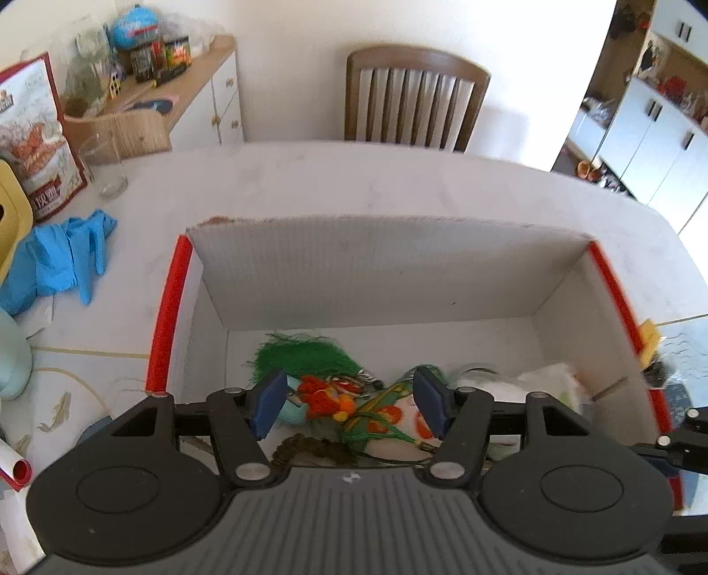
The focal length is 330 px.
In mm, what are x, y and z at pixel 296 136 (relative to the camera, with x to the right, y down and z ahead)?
(-190, -552, 1063)

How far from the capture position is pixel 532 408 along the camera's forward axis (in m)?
0.084

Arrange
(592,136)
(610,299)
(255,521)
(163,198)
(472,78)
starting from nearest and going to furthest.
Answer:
(255,521) < (610,299) < (163,198) < (472,78) < (592,136)

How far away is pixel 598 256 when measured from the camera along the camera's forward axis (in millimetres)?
193

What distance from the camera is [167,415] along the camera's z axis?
0.078m

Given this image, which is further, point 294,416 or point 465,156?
point 465,156

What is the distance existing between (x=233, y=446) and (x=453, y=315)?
230 millimetres

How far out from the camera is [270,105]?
952mm

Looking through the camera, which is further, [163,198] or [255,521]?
[163,198]

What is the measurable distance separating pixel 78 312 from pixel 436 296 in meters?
0.336

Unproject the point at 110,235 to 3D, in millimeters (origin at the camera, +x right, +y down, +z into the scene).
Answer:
(-279, -68, 306)

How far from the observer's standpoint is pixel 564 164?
7.029 ft

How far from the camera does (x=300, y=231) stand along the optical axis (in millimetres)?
183

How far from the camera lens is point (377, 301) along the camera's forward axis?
24.2 centimetres

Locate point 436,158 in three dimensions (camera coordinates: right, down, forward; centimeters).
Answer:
(12.1, -19.0, 42.9)

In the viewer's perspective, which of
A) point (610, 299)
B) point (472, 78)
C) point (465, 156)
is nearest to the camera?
point (610, 299)

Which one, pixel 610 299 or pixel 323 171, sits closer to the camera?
pixel 610 299

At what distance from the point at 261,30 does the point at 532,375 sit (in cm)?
107.0

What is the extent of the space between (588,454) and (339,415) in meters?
0.157

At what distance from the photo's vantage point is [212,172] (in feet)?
1.230

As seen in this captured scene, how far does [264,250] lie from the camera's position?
0.619 ft

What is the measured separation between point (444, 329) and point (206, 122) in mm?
646

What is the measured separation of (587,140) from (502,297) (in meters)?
2.937
